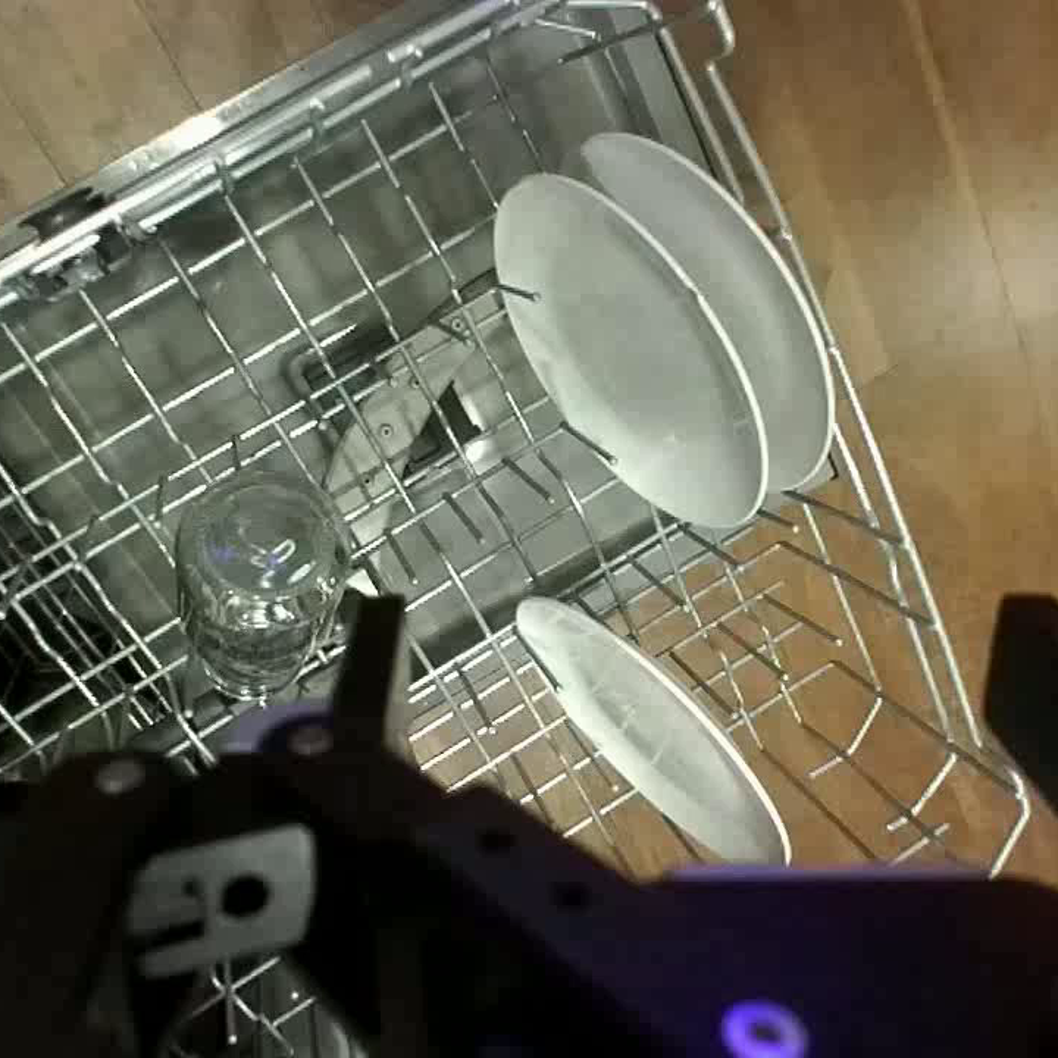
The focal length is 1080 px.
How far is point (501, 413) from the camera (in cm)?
65.2
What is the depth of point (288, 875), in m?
0.114
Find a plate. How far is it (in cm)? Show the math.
Pixel: (632, 357)
Edges: (510, 190), (750, 516)
Size in pixels = sqrt((750 - 510)^2 + (516 - 190)^2) = 405 px
Physical size ≈ 19.8 cm
Depth = focal length * physical size / size in pixels = 1080 * 19.8 / 405 = 52.8 cm
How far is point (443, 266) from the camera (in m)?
0.579
